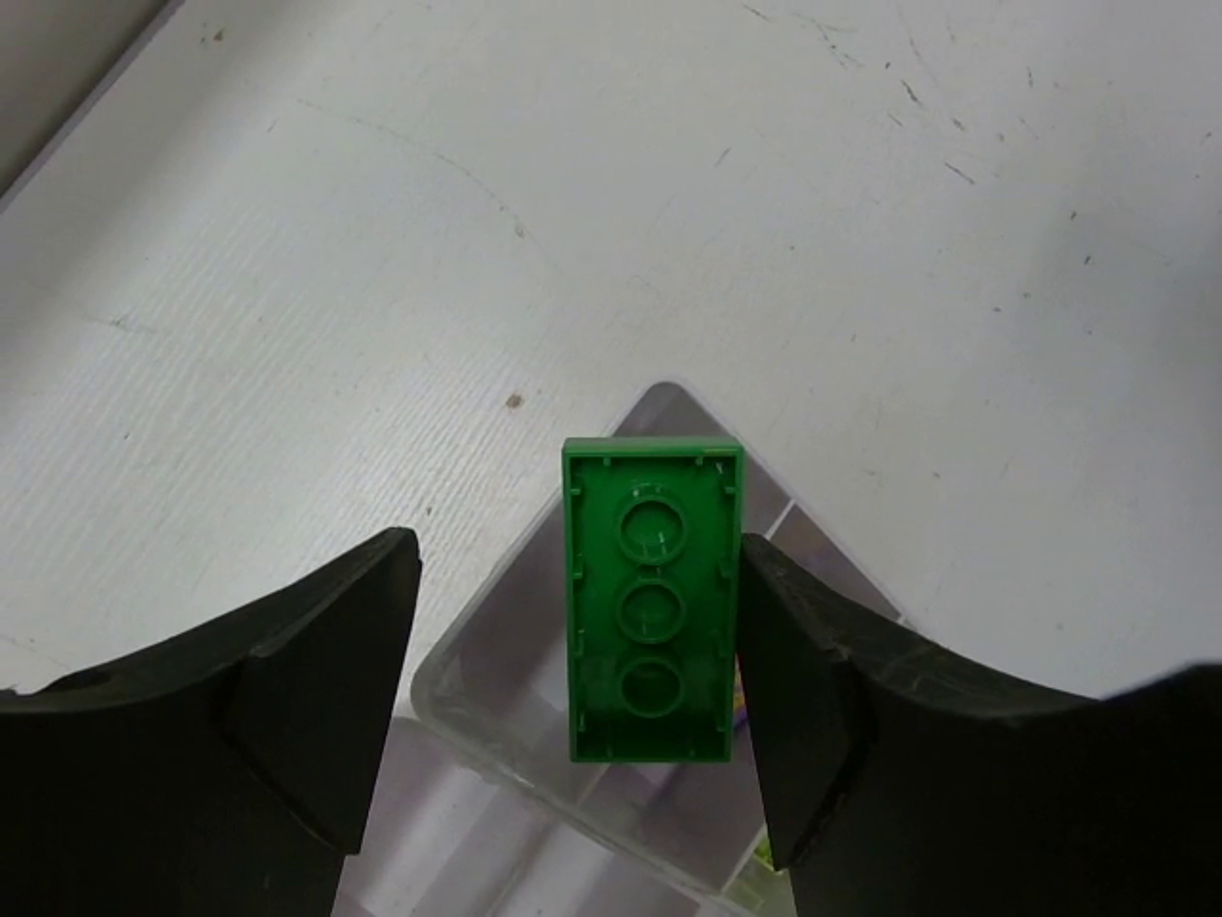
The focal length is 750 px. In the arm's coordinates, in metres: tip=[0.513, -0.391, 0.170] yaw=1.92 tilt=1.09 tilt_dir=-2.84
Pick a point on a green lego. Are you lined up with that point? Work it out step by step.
Green lego: pixel (652, 505)
Spot straight below the gripper: (569, 550)
Offset right in the image: about 0.014 m
Offset up in the image: about 0.007 m
Image right, in the arm's axes = (cos(yaw), sin(yaw)) = (cos(1.92), sin(1.92)) = (-0.342, 0.940)
Image up, in the arm's axes = (-sin(yaw), cos(yaw)) = (-0.940, -0.342)
Move = offset right * image right + offset up * image up = 0.014 * (-0.342, 0.940) + 0.007 * (-0.940, -0.342) = (-0.011, 0.011) m
Target = tip + move = (0.513, -0.391) + (-0.011, 0.011) = (0.502, -0.380) m
Distance to move = sqrt((-0.011)^2 + 0.011^2) = 0.016 m
Lined up (within 0.02 m)? 0.016 < 0.02, so yes
